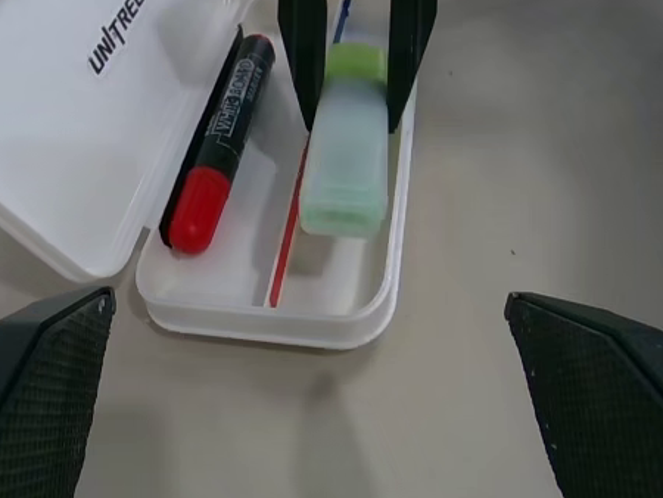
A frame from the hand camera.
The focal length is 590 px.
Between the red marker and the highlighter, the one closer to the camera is the highlighter.
